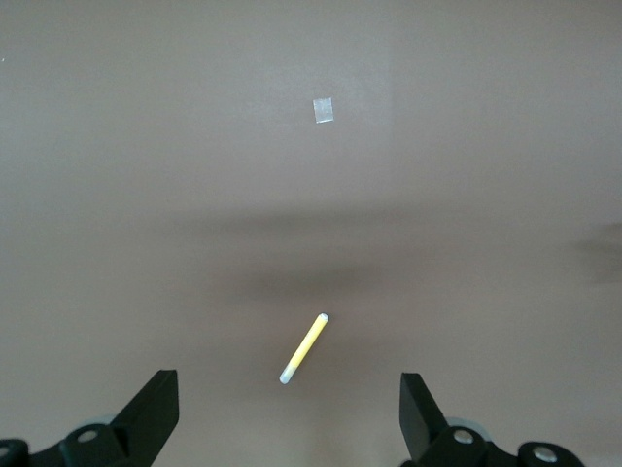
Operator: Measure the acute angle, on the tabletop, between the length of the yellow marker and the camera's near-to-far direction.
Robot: About 29°.
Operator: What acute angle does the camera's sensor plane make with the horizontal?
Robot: About 13°.
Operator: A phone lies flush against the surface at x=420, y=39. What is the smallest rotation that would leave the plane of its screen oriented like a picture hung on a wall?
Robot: About 90°.
